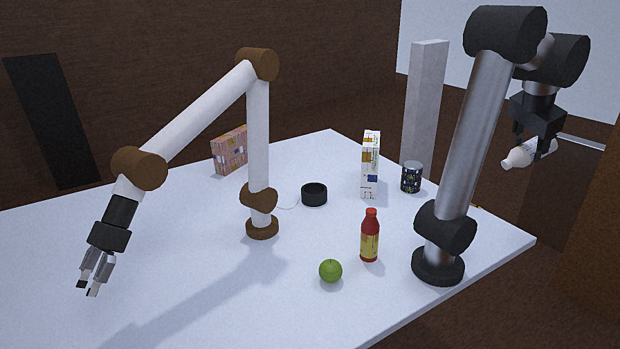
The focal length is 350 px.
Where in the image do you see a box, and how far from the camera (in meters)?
[230,151], 1.472 meters

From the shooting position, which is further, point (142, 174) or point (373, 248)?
point (373, 248)

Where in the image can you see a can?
(411,176)

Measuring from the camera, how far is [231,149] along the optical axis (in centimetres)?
147.8

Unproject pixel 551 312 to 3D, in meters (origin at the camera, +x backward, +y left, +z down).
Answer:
(-1.882, -1.306, 0.748)

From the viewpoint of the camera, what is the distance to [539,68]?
0.733 metres

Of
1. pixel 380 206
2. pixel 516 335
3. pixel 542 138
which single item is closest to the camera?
pixel 542 138

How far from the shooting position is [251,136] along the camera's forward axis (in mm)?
981

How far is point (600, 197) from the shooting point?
169.9 centimetres

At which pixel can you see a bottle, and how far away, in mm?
(525, 154), 965 mm

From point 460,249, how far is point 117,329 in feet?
2.794

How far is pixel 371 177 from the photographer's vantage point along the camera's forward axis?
1249 mm

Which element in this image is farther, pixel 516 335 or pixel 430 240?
pixel 516 335

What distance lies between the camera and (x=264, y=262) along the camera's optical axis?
39.87 inches

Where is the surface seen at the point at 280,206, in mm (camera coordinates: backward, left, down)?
(-1270, 107, 115)

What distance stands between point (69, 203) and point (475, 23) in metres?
1.465

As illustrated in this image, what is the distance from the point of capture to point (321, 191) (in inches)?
51.63

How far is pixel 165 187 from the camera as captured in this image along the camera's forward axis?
4.651 ft

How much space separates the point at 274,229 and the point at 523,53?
0.794 metres

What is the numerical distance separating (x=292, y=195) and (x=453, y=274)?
0.641 meters
